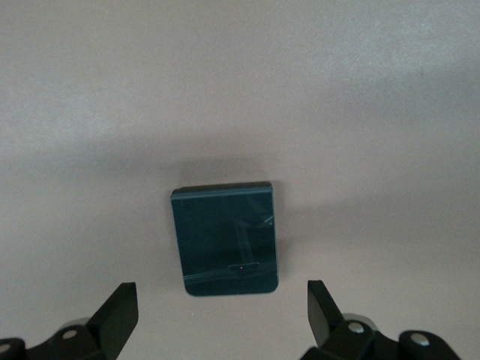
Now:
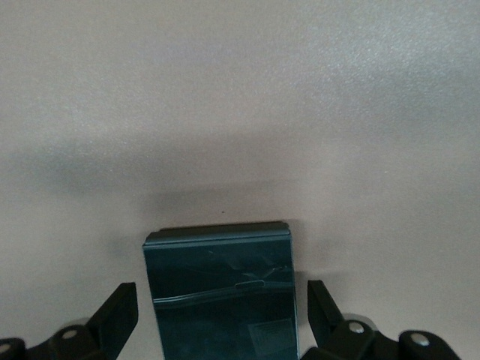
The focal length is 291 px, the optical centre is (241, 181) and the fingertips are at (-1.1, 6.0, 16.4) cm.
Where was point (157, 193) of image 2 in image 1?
[179, 162]
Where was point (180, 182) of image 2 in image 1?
[196, 154]
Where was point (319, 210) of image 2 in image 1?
[293, 174]
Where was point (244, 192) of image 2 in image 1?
[241, 161]
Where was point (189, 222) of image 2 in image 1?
[201, 182]
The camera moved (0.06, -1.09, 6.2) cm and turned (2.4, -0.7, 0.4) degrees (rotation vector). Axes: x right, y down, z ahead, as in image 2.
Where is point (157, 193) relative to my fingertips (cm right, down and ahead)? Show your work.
Match in image 1: (179, 162)
Lens distortion: small
With the camera's turn undone = (179, 162) rotated by (-2.4, 0.7, -0.4) degrees = (183, 175)
Shift in x = 183 - 157 = 26 px
Pixels from centre = 183 - 241 = -58 px
Depth = (focal length × move right - pixels from centre × move ahead) / shift = (291 × 0.06 - (-58) × 6.2) / 26 = (17.46 - (-359.6)) / 26 = 377.06 / 26 = 14.5 cm
Right of the camera = (x - centre x) × depth / focal length = (157 - 241) × 14.5 / 291 = -4.2 cm
Down from the camera = (y - centre y) × depth / focal length = (193 - 181) × 14.5 / 291 = 0.6 cm
From the fingertips = (right, down, depth) - fingertips = (-4.2, 0.6, 14.5) - (-1.1, 6.0, 16.4) = (-3.1, -5.4, -1.9) cm
Between the fingers? no
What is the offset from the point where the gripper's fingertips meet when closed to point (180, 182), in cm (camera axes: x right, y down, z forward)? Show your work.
Match in image 1: (196, 154)
Lens distortion: small
With the camera's turn undone = (196, 154) rotated by (-2.4, 0.7, -0.4) degrees = (200, 167)
Shift in x = 200 - 180 = 20 px
Pixels from centre = 200 - 241 = -41 px
Depth = (focal length × move right - pixels from centre × move ahead) / shift = (291 × 0.06 - (-41) × 6.2) / 20 = (17.46 - (-254.2)) / 20 = 271.66 / 20 = 13.6 cm
Right of the camera = (x - centre x) × depth / focal length = (180 - 241) × 13.6 / 291 = -2.9 cm
Down from the camera = (y - centre y) × depth / focal length = (182 - 181) × 13.6 / 291 = 0.0 cm
From the fingertips = (right, down, depth) - fingertips = (-2.9, 0.0, 13.6) - (-1.1, 6.0, 16.4) = (-1.8, -6.0, -2.8) cm
Between the fingers? no
